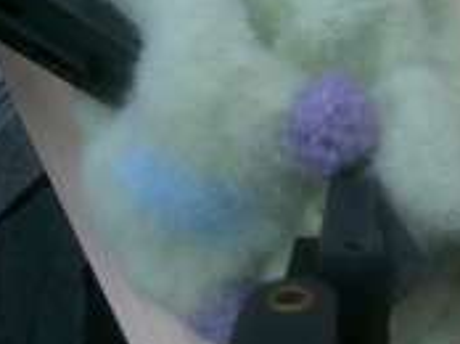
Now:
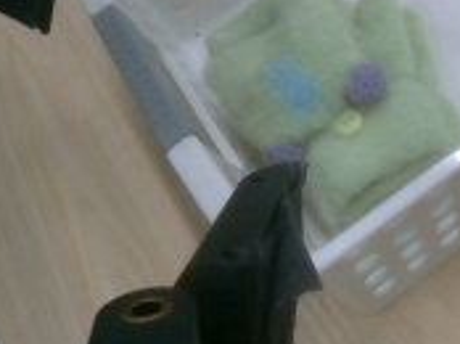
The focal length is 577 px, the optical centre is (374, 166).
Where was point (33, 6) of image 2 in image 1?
moved
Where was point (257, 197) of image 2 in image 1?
on the gripper
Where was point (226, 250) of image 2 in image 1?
on the gripper
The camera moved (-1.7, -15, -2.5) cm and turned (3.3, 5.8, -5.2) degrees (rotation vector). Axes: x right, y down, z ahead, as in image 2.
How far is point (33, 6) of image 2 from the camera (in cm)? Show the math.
Match in image 1: it moved, so can't triangulate
Depth ≈ 15.2 cm
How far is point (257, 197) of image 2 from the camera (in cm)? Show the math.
Match in image 1: it moves with the camera, so can't triangulate
Depth ≈ 8.9 cm
